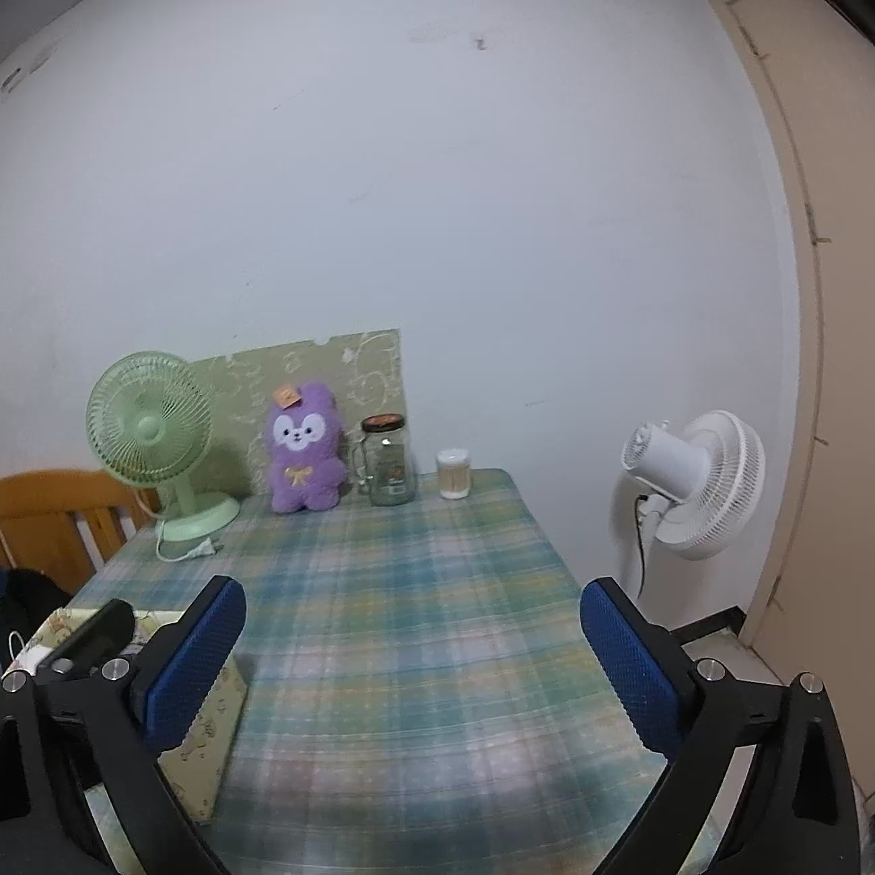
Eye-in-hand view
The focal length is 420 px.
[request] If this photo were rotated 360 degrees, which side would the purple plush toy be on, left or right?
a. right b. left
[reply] b
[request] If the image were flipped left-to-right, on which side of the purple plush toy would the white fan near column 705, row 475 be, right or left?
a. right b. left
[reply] b
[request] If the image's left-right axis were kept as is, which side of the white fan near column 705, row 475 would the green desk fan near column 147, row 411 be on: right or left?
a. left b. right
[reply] a
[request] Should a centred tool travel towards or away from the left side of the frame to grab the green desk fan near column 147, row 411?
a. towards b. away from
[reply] a
